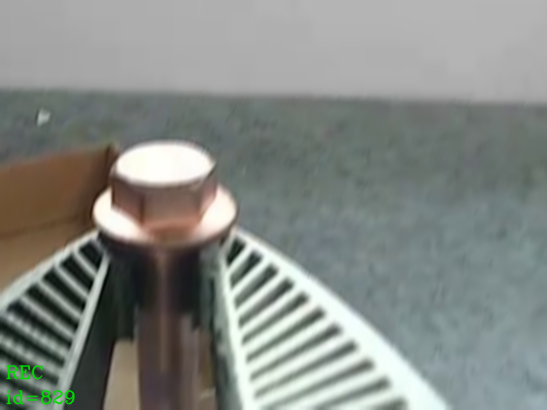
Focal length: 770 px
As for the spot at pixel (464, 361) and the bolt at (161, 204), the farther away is the spot at pixel (464, 361).
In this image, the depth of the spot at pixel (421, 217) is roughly 51.7 centimeters.
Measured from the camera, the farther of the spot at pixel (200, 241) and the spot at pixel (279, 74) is the spot at pixel (279, 74).
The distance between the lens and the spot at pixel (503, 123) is 64.0 centimeters.
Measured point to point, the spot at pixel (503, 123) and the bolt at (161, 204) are 56.4 centimeters apart.
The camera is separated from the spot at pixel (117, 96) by 53.3 centimeters.
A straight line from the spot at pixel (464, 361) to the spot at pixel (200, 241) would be 34.1 centimeters long.
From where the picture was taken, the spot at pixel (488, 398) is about 41.5 centimeters away.
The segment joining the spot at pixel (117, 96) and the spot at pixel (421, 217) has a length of 22.1 centimeters.
